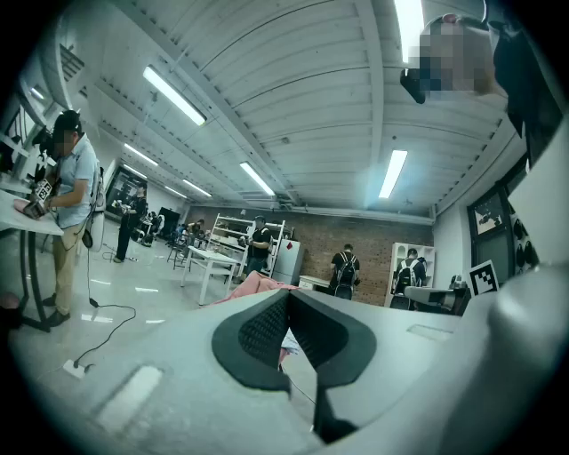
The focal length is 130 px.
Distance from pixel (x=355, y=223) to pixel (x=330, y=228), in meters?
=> 0.71 m
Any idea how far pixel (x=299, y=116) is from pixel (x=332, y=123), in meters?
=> 0.47 m
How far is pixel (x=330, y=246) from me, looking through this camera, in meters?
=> 3.57 m
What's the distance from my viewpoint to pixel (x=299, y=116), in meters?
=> 1.63 m
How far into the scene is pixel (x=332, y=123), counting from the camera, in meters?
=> 1.60 m
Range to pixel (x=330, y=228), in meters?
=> 3.73 m
